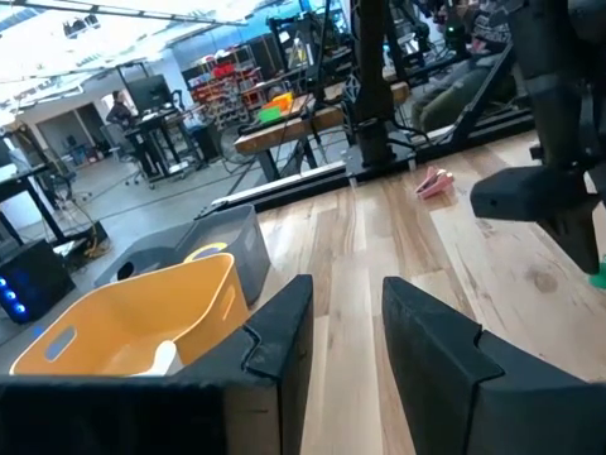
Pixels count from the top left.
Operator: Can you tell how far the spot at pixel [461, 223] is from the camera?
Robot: About 49 centimeters.
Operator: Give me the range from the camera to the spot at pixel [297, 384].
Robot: About 8 centimeters.
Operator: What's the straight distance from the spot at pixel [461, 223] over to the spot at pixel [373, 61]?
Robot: About 28 centimeters.
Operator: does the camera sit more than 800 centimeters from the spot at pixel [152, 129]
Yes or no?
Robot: No.
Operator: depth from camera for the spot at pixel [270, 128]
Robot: About 182 centimeters.
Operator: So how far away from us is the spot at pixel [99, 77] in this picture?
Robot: About 480 centimeters.
